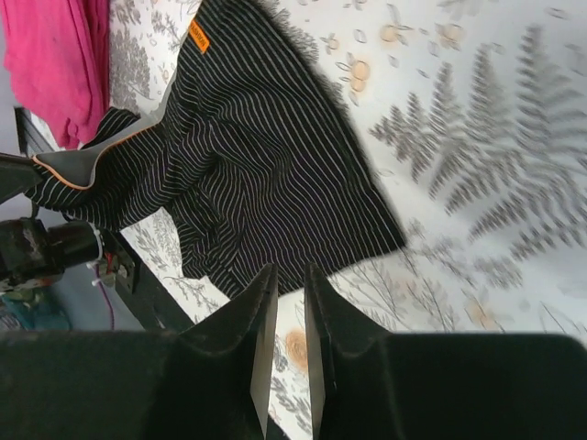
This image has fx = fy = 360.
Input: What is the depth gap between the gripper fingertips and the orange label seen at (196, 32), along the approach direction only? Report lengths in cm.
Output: 19.9 centimetres
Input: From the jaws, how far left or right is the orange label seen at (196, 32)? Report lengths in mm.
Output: 72 millimetres to the left
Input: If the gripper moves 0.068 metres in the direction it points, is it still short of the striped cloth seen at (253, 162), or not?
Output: yes
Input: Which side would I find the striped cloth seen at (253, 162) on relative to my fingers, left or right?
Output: left
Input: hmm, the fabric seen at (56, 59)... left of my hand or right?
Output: left
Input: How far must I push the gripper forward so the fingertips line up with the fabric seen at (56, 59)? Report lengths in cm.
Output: 31.5 centimetres
